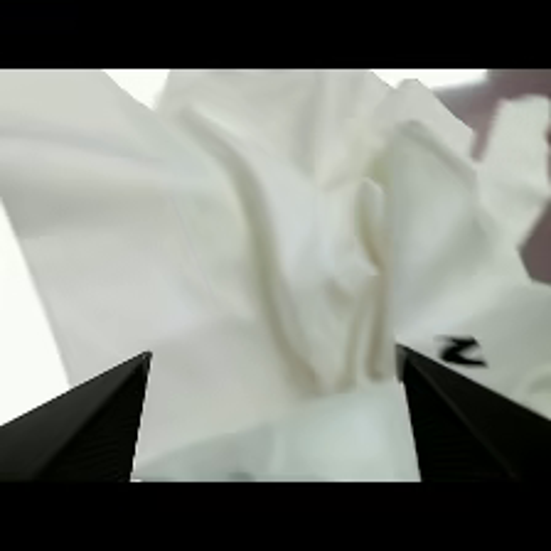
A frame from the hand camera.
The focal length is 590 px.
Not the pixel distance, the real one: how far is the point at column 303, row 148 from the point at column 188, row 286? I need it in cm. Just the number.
15.6
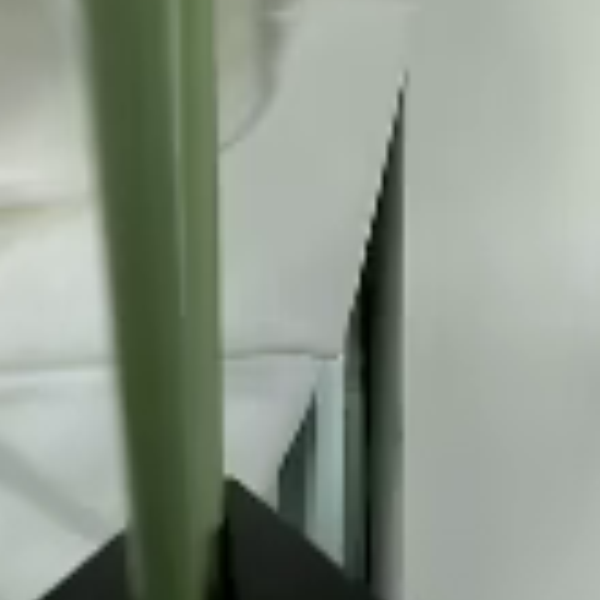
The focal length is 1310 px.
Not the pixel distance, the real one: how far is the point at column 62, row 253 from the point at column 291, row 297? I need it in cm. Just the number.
5.2
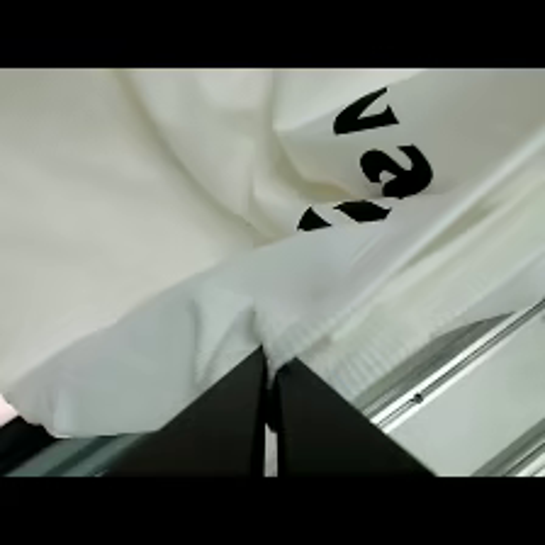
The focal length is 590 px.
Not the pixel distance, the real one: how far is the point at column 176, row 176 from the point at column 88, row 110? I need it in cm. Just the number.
6.6
